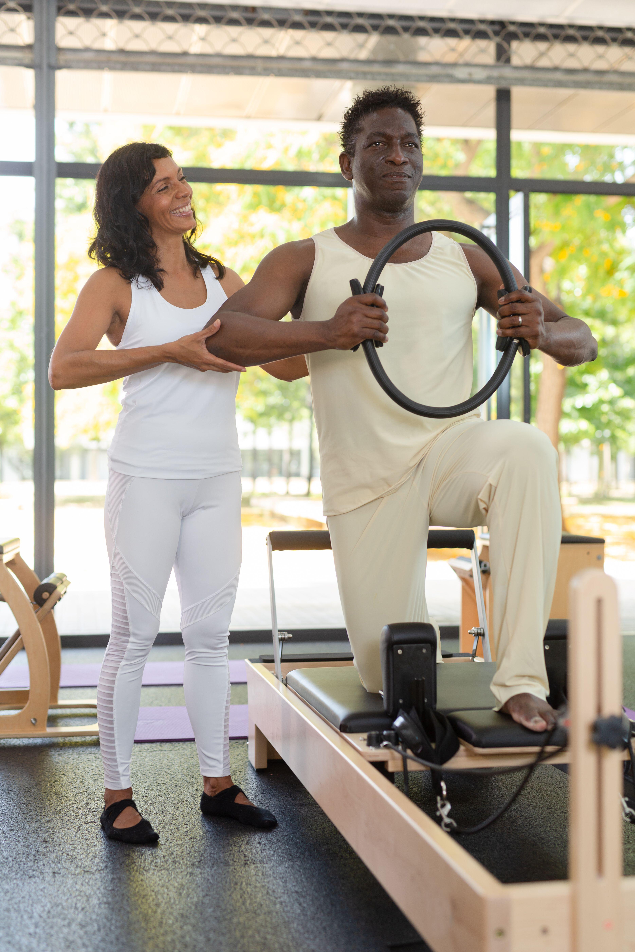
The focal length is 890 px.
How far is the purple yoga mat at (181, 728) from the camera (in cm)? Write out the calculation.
Opposite edges: (136, 724), (248, 721)
True size ≈ 37.0 cm
Size in pixels = √((248 - 136)² + (724 - 721)²) = 112 px
Depth = focal length · true size / size in pixels = 890 · 37.0 / 112 = 294.0 cm
